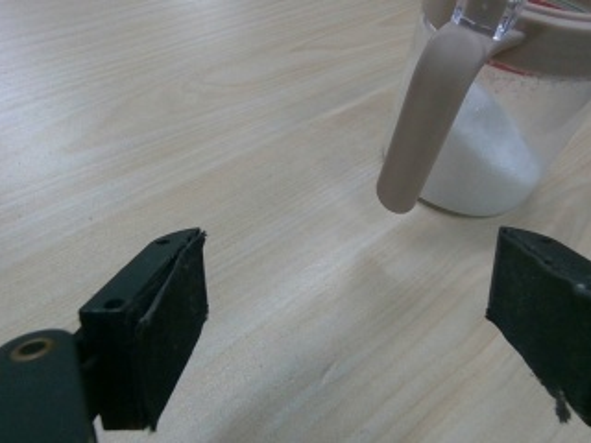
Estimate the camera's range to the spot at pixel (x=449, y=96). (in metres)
0.119
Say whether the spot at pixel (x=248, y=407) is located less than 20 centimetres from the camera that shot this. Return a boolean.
true
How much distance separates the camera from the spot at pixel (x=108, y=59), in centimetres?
25.9
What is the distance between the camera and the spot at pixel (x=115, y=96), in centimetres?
23.5
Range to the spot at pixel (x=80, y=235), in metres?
0.173
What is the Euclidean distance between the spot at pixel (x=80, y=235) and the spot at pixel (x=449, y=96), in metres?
0.154
